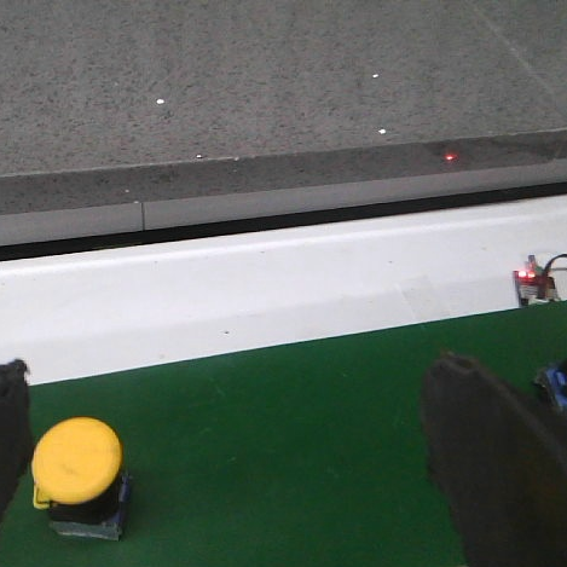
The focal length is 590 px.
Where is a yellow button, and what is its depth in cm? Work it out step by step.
Location: (77, 456)
Endpoints: (76, 417), (76, 503)
Size in the image = 503 - 417 = 86 px
True size: about 3.8 cm
Depth = focal length * true size / size in the image = 590 * 3.8 / 86 = 26.1 cm
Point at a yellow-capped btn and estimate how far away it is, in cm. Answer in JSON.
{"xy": [80, 480], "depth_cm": 26.1}
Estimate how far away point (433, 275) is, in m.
0.519
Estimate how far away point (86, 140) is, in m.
0.463
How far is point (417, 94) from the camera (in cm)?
52.9
